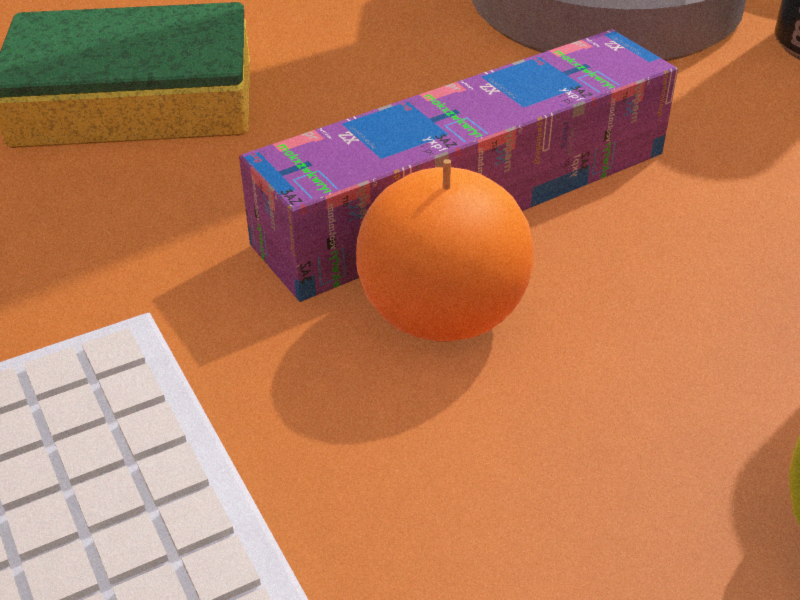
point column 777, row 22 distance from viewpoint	0.529 meters.
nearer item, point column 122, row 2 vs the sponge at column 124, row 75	The sponge at column 124, row 75.
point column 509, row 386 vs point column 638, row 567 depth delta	0.054 meters.
